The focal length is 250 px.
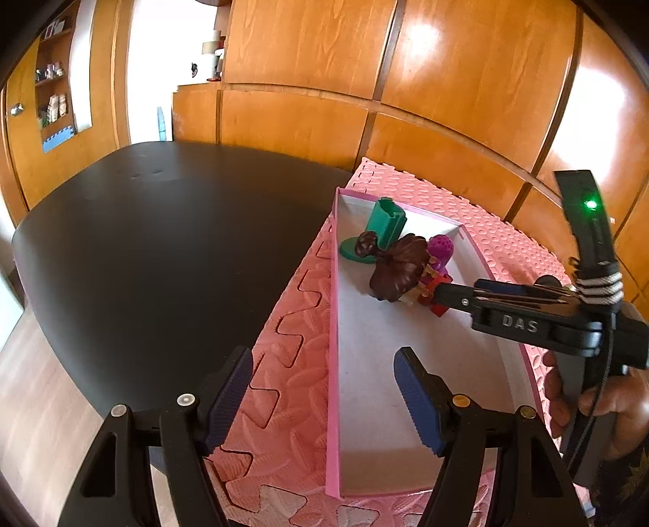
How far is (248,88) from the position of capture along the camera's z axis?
0.437 metres

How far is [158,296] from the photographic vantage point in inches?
7.89

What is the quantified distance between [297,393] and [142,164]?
0.596 m

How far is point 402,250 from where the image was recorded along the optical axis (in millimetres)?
194

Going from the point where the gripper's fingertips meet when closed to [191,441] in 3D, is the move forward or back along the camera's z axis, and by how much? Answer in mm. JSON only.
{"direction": "back", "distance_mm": 78}

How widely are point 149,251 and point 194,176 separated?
0.218m

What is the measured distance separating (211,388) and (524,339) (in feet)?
0.487

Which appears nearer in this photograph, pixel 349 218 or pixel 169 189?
pixel 349 218

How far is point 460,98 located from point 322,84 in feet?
0.924

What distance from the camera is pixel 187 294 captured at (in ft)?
0.675

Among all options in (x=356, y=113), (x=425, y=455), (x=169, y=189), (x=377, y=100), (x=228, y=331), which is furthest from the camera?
(x=356, y=113)

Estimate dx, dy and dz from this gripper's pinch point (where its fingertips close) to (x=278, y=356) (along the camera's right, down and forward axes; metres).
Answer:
(-0.030, 0.016, 0.037)

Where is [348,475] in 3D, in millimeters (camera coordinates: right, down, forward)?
(15, 115, 117)

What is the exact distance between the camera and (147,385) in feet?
0.465

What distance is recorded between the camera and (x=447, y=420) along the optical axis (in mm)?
66

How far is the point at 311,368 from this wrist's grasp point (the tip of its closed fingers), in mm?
43

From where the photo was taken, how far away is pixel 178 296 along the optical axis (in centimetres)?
20.3

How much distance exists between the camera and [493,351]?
0.662ft

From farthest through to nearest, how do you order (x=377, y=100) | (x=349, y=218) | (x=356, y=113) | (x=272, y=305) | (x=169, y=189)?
1. (x=356, y=113)
2. (x=377, y=100)
3. (x=169, y=189)
4. (x=349, y=218)
5. (x=272, y=305)

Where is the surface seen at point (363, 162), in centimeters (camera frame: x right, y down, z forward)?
(8.3, -24.5, 46.1)

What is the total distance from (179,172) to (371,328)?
454mm

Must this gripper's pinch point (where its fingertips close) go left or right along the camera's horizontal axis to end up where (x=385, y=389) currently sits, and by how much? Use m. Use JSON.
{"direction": "right", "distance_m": 0.044}

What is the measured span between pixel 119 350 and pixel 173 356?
62 millimetres

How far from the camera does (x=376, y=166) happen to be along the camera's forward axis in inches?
17.94

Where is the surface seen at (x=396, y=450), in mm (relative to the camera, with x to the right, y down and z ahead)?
(48, 109, 131)

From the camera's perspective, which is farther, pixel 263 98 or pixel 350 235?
pixel 263 98

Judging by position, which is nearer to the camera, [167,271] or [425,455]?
[425,455]
